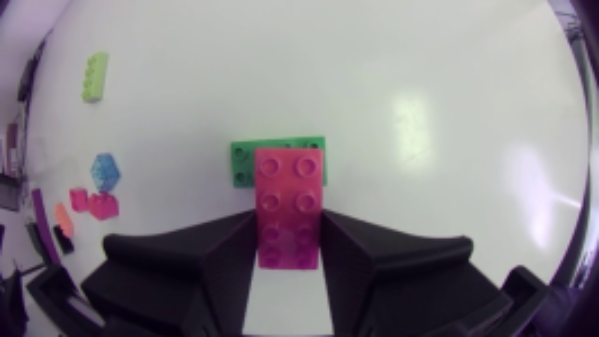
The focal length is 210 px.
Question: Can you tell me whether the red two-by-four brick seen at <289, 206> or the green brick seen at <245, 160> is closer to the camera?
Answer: the red two-by-four brick

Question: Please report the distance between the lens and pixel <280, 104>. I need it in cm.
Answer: approx. 15.3 cm

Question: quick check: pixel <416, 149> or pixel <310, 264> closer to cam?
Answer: pixel <310, 264>

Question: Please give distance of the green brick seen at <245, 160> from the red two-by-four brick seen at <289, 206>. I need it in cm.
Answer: approx. 5.7 cm

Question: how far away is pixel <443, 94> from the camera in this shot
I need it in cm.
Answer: approx. 13.4 cm

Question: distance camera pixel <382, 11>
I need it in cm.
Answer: approx. 13.6 cm

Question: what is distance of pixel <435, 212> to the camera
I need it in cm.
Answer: approx. 14.1 cm

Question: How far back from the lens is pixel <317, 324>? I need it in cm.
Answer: approx. 16.0 cm

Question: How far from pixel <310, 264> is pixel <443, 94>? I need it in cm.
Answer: approx. 15.8 cm

